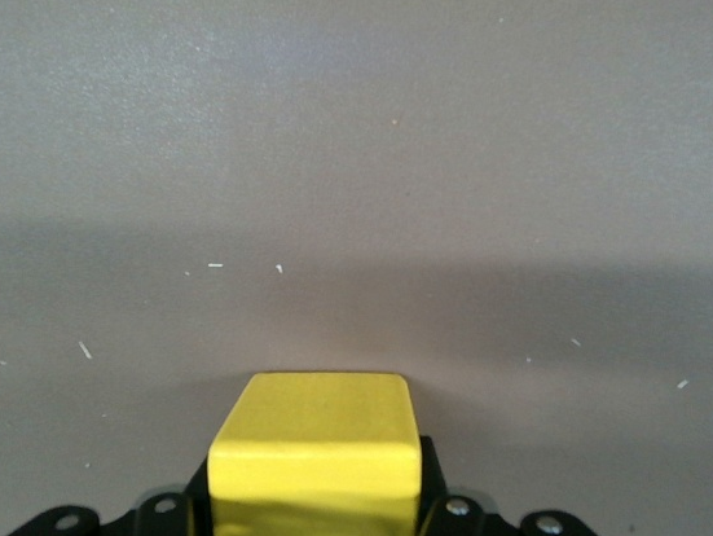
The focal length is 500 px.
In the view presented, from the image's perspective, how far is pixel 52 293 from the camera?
0.16 meters

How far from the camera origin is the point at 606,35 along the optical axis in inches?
5.55

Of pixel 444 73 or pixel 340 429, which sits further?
pixel 444 73

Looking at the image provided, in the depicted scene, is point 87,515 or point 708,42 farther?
point 708,42

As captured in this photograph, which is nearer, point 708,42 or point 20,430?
point 708,42

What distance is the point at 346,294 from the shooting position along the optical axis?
0.517 ft

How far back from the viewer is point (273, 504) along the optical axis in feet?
0.38

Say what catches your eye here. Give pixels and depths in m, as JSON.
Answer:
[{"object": "block", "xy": [309, 469], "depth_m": 0.116}]

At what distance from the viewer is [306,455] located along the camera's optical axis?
116mm

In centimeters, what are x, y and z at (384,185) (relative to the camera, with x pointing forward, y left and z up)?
(15.2, -0.9, 2.5)

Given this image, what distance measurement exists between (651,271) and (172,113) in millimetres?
153

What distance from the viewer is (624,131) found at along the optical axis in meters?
0.14

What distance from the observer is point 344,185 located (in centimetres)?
15.2

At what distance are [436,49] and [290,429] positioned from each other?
0.368ft

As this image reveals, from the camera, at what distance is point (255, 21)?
147 mm

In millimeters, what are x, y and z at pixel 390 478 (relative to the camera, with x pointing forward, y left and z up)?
(116, -8, -49)

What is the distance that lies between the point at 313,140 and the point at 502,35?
0.202 feet

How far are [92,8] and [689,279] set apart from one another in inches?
7.71
